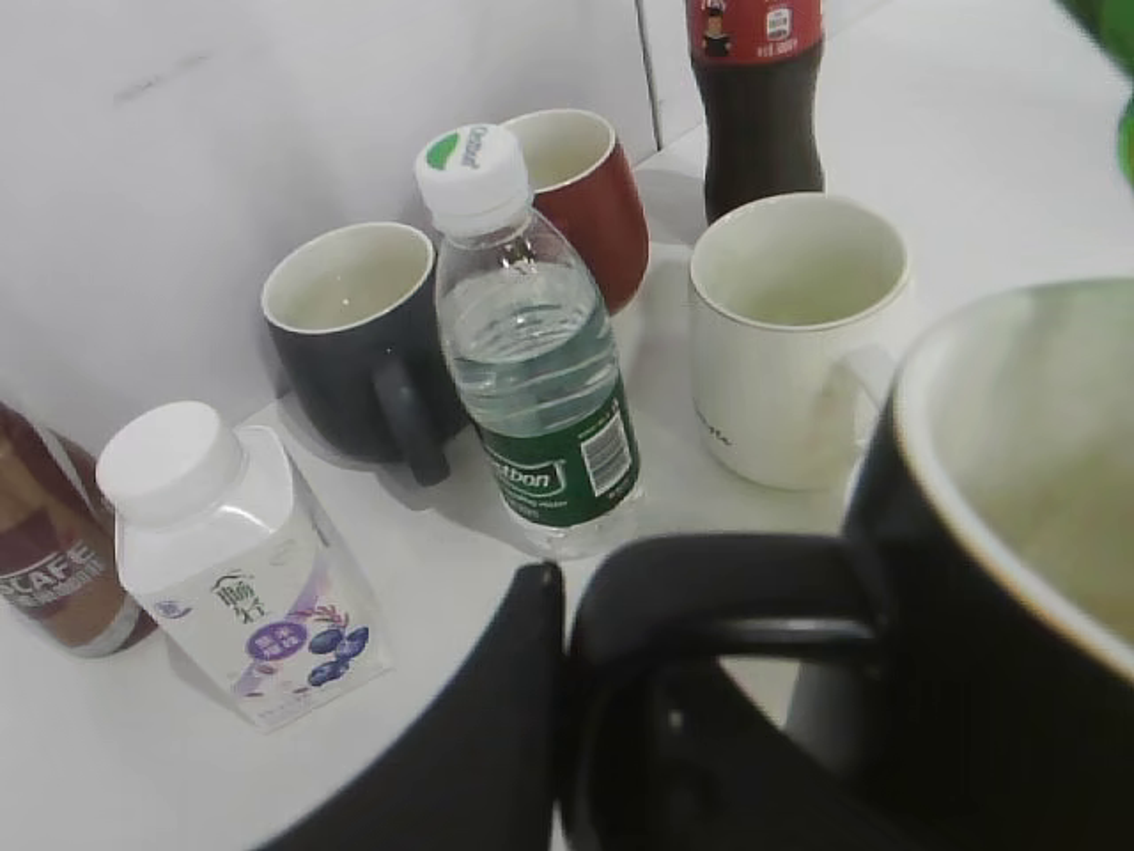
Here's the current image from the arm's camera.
If the items were listed from top to bottom as they appear in the image, would the cola bottle at 753,48 come after the white jar at 231,559?
Answer:
no
Suppose a robot must pull the white cup at 792,346, not push it, so it lines up with the image centre. Which side of the white cup at 792,346 should the gripper hold, right or left?
Answer:
left
A tray lid slides in from the camera's right side. Which is hidden first: the cola bottle at 753,48 or the white jar at 231,559?
Answer:
the cola bottle
Turned a quarter turn clockwise, would the white jar at 231,559 sit above the cola bottle at 753,48 in the picture?
Answer:
yes
